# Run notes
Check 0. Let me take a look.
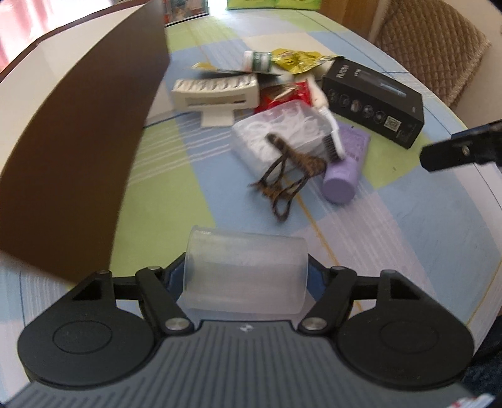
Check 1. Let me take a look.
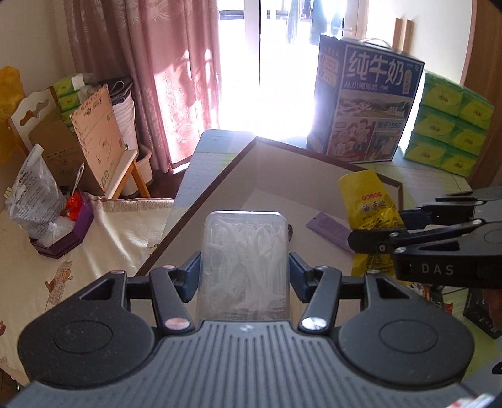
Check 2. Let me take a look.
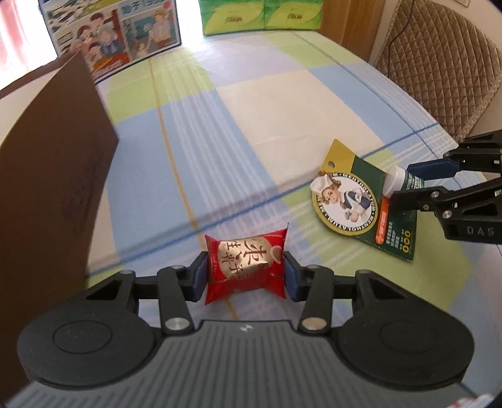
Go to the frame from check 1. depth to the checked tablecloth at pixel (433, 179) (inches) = 19.0
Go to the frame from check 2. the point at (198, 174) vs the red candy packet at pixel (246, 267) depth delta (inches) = 2.9
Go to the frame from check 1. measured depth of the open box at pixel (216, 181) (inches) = 12.0
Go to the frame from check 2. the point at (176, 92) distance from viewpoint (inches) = 10.9
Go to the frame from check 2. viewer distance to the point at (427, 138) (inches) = 9.6
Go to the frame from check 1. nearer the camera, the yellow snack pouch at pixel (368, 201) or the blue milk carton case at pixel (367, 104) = yellow snack pouch
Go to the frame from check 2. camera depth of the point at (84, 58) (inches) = 5.5
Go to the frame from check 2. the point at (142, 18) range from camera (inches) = 10.7
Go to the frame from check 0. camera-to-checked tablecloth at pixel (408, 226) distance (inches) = 7.1
